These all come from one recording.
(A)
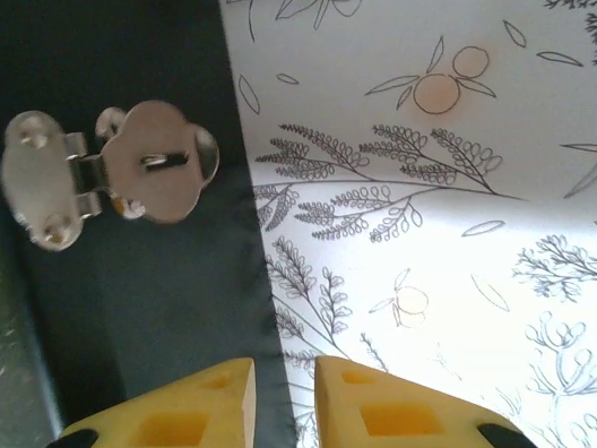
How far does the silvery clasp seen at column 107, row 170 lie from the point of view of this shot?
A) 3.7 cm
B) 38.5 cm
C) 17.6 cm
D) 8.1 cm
D

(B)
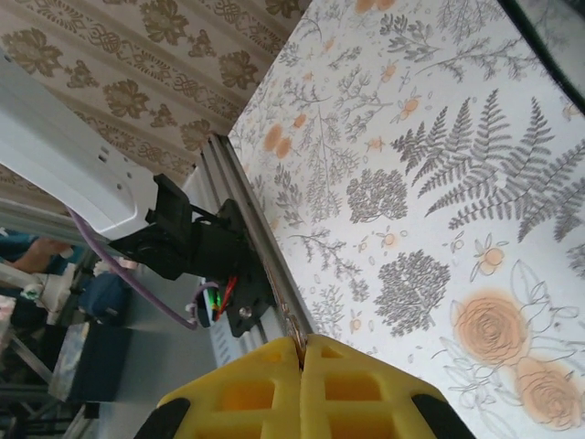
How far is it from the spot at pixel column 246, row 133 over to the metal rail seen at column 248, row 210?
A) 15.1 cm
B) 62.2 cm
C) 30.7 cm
A

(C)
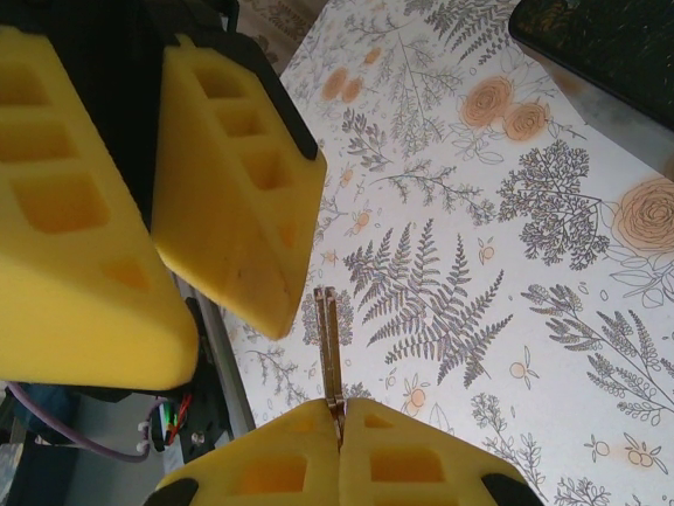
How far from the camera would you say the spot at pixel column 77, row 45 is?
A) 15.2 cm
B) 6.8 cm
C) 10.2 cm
C

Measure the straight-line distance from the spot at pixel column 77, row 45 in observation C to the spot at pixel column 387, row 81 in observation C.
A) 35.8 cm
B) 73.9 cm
A

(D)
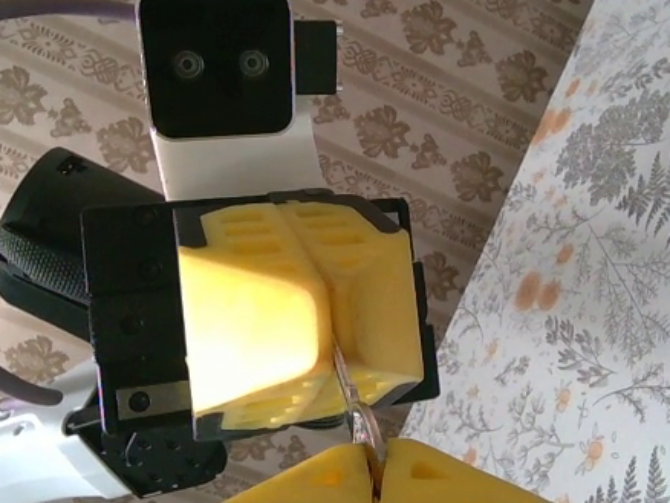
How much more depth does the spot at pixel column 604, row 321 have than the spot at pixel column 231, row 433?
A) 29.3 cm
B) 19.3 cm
A

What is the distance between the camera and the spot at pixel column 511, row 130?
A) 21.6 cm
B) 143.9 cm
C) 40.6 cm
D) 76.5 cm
D

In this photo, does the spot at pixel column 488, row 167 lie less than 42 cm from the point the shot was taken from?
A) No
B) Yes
A

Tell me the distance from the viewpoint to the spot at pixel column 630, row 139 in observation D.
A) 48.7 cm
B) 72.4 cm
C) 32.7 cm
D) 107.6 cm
A

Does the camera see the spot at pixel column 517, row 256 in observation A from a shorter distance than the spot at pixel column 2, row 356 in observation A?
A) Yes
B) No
B

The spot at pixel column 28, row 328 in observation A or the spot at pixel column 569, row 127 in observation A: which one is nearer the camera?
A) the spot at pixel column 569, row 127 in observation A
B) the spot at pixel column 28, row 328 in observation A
B

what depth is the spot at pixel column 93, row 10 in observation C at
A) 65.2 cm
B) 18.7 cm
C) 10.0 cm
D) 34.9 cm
C

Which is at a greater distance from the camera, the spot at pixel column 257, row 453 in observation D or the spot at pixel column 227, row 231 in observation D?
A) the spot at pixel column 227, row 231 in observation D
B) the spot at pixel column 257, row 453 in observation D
B

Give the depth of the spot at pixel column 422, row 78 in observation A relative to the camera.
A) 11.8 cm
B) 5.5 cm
A

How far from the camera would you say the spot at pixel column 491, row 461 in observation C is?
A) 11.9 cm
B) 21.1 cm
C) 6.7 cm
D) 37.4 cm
C

